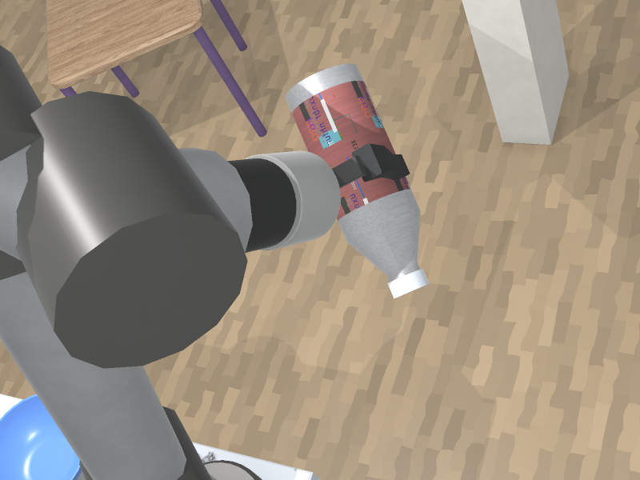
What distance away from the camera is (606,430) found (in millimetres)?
1798

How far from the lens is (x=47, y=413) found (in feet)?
3.568

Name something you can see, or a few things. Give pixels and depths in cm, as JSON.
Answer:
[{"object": "bottle", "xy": [371, 206], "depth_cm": 67.7}]

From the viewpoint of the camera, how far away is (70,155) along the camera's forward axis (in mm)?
448

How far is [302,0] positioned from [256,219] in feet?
7.887

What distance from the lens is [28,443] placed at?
108.7 centimetres

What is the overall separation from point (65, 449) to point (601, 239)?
136.8cm

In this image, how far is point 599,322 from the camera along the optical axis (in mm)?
1925

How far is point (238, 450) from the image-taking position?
2057 mm

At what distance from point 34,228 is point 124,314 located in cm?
6.1

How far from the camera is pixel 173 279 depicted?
17.63 inches

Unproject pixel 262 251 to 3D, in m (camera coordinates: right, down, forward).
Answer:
(-0.152, 0.030, 2.344)

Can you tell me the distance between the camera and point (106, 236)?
0.409m

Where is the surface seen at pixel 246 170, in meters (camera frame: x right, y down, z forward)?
(-0.046, -0.043, 0.549)

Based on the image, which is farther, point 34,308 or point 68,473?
point 68,473

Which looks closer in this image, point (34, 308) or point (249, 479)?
point (34, 308)

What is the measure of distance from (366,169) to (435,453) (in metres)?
1.395

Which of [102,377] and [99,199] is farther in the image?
[102,377]
